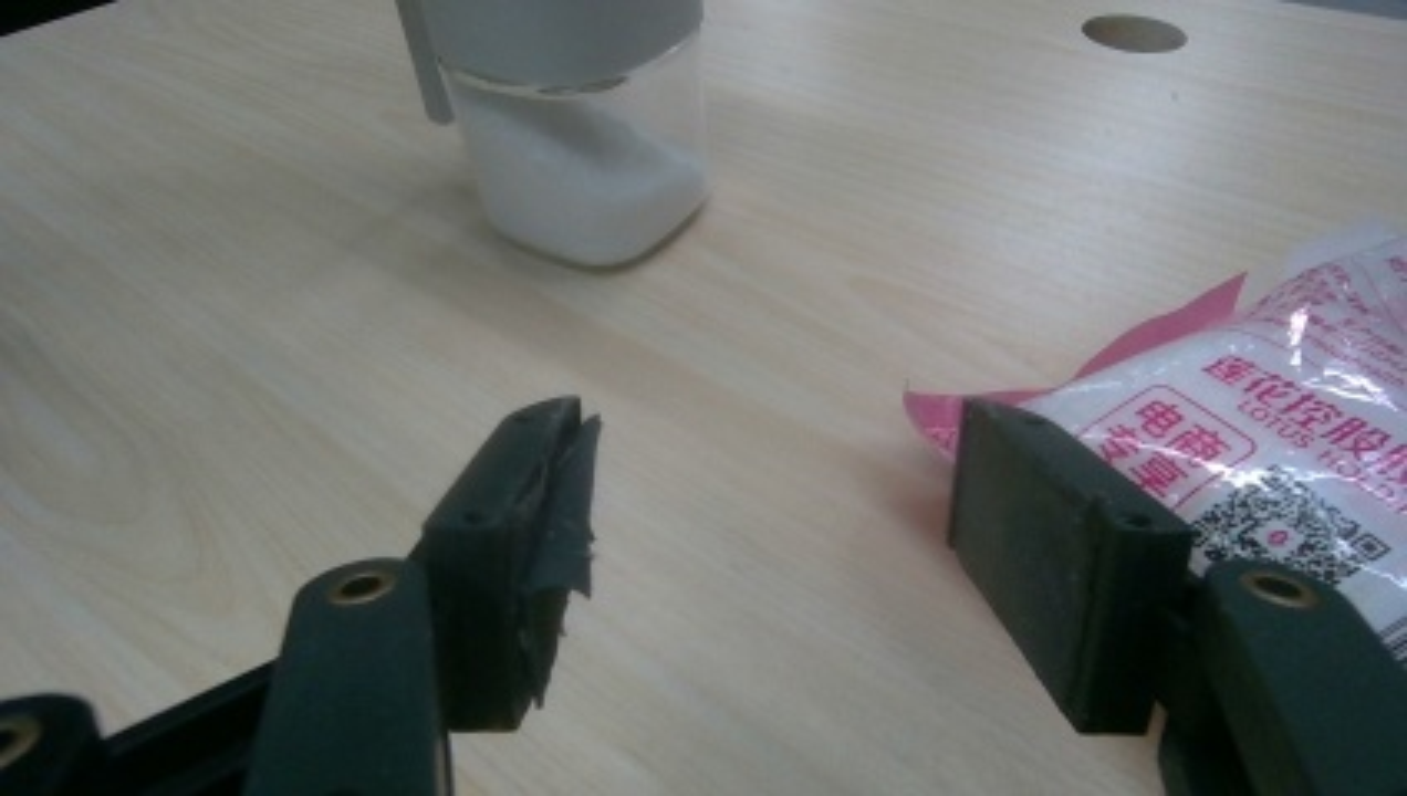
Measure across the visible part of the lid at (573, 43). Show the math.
Real size ≈ 7.4 cm
Opposite edges: (433, 43), (681, 43)
Size in pixels = 681 - 433 = 248 px
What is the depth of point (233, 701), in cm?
6.3
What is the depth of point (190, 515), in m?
0.193
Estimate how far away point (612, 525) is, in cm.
18.5
